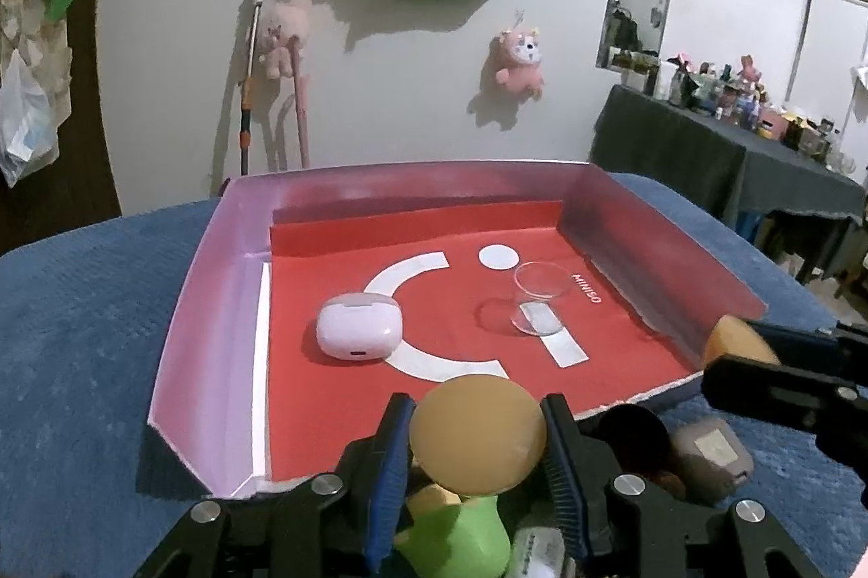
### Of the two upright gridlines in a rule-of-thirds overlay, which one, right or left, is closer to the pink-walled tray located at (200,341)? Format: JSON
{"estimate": "left"}

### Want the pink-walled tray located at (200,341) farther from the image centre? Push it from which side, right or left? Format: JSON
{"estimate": "right"}

